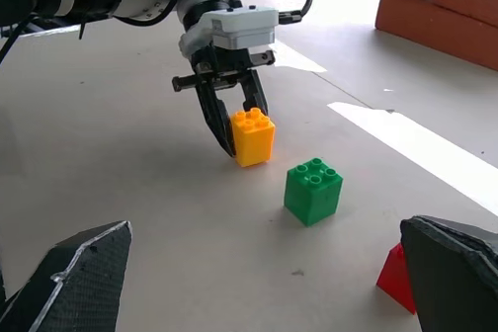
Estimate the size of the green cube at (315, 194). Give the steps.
Real span: about 4.7 cm
Edges: (290, 168), (333, 212)
Span in pixels = sqrt((333 - 290)^2 + (212 - 168)^2) = 62 px
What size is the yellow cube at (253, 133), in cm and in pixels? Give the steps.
Real span: about 4.7 cm
Edges: (251, 110), (257, 163)
Span in pixels = sqrt((257 - 251)^2 + (163 - 110)^2) = 53 px
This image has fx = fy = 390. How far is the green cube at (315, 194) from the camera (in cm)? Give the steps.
Depth = focal length * real span / span in pixels = 390 * 4.7 / 62 = 29.6 cm
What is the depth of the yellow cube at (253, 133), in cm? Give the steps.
Depth = focal length * real span / span in pixels = 390 * 4.7 / 53 = 34.6 cm
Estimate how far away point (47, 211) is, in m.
0.31
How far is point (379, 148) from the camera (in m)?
0.37
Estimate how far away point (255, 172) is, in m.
0.34
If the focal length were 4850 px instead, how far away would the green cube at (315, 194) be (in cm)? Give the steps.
Depth = focal length * real span / span in pixels = 4850 * 4.7 / 62 = 367.7 cm
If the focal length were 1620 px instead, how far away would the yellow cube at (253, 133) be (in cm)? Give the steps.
Depth = focal length * real span / span in pixels = 1620 * 4.7 / 53 = 143.7 cm
